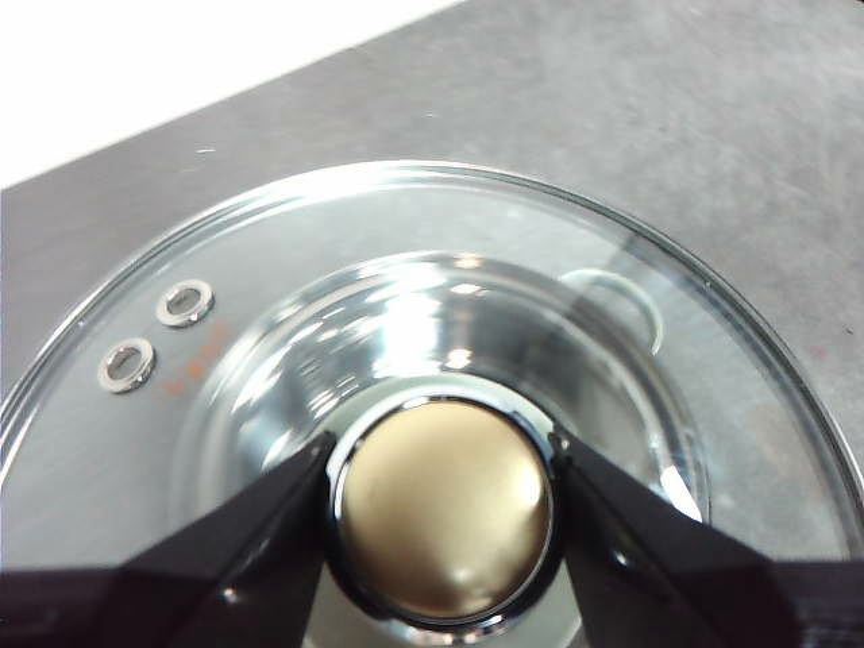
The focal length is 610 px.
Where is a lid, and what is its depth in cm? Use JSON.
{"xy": [645, 361], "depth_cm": 17.7}
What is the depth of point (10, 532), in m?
0.164
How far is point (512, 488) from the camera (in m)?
0.103
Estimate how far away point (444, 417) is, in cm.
10.8
